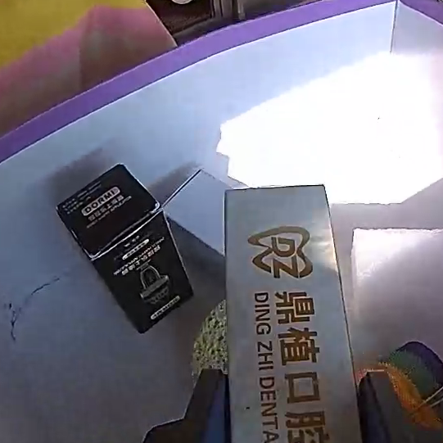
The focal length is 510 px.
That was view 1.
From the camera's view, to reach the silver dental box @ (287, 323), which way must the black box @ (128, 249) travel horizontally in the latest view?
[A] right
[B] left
[A]
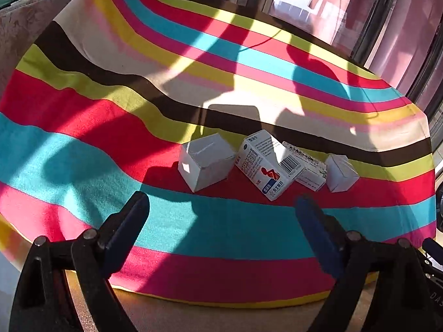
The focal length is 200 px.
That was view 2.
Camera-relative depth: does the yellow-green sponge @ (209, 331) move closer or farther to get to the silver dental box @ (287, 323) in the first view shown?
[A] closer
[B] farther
[A]
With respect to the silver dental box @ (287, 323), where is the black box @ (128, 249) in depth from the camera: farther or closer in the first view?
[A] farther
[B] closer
[A]
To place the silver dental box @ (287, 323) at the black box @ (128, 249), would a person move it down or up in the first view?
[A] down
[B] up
[B]
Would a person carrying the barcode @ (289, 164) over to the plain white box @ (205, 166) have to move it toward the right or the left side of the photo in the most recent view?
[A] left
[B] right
[A]
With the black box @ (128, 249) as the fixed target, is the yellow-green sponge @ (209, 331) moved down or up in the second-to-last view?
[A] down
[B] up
[B]
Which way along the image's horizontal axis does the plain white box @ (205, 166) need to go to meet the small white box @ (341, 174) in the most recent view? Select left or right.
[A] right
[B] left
[A]
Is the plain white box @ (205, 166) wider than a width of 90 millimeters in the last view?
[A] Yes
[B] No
[B]
